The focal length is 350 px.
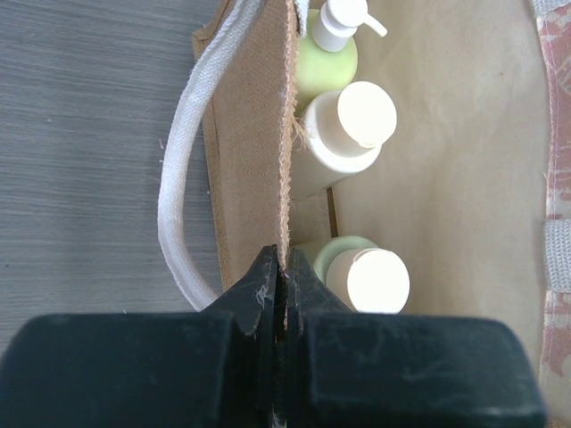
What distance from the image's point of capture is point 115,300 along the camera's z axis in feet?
1.04

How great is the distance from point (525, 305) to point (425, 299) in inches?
2.84

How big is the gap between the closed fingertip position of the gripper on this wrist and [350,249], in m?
0.11

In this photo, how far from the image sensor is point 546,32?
0.657 feet

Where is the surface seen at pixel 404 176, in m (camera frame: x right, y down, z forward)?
(0.101, -0.033, 0.295)

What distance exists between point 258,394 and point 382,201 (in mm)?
272

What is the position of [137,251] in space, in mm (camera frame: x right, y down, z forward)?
(-139, 33, 327)

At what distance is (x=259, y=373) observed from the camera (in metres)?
0.06

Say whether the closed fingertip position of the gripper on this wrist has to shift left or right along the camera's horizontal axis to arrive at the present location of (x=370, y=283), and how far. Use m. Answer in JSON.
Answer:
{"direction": "right", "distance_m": 0.057}

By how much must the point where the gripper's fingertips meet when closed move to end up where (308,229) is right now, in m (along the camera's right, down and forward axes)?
(0.027, -0.002, 0.230)

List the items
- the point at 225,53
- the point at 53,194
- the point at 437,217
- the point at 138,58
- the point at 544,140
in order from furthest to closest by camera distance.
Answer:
the point at 138,58, the point at 53,194, the point at 437,217, the point at 544,140, the point at 225,53

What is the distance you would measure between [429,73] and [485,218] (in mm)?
119

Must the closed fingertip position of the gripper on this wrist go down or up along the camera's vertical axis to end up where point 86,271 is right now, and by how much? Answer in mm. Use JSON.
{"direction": "down", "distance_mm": 34}

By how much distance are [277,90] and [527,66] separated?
0.17 meters

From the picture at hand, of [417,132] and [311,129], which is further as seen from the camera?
[417,132]

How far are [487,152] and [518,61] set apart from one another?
57 mm

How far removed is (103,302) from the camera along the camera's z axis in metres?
0.31

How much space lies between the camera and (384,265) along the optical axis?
0.749 feet

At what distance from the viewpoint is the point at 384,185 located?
31.4 centimetres

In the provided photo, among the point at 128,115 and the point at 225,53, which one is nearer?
the point at 225,53

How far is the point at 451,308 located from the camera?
24.2cm

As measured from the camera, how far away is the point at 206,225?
0.35 metres

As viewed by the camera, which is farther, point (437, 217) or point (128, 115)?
point (128, 115)

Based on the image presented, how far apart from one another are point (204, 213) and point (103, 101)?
0.14 meters

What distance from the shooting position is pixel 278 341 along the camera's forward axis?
103mm

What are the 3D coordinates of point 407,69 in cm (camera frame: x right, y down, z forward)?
(9.9, -11.9, 28.2)

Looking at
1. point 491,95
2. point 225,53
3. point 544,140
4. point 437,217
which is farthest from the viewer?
point 437,217
